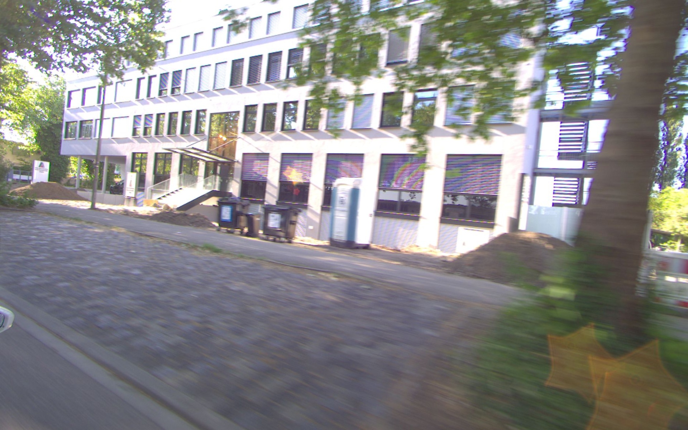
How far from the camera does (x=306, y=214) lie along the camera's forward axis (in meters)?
21.9

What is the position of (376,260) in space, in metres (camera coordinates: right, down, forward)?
(0.87, 0.98, 9.94)

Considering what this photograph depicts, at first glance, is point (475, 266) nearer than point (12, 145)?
Yes

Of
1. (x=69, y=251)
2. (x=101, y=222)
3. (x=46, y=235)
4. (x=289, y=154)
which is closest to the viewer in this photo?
(x=69, y=251)

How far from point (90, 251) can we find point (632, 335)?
9442mm

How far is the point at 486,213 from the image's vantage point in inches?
652

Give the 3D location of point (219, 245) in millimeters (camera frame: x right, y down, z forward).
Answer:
(-3485, 563, 9766)

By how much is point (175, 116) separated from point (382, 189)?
2020 centimetres

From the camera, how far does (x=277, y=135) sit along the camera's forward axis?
23.2 meters

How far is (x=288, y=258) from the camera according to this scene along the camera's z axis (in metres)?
8.78

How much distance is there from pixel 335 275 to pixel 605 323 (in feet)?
15.7

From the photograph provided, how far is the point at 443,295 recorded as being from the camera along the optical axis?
21.0ft

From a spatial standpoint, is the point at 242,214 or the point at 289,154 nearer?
the point at 242,214

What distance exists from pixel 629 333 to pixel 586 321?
39cm

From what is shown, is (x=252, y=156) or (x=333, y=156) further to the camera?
(x=252, y=156)

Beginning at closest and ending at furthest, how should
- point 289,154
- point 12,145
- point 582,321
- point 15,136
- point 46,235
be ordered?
point 582,321
point 46,235
point 289,154
point 15,136
point 12,145

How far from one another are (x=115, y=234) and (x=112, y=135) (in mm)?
29655

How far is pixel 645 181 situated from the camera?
9.98 feet

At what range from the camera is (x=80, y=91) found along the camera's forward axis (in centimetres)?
3785

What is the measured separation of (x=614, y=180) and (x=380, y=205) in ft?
53.6

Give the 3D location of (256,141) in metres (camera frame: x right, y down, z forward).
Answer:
(-6.13, -5.49, 24.23)

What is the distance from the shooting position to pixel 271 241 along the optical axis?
13149 millimetres

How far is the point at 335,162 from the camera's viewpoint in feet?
68.7
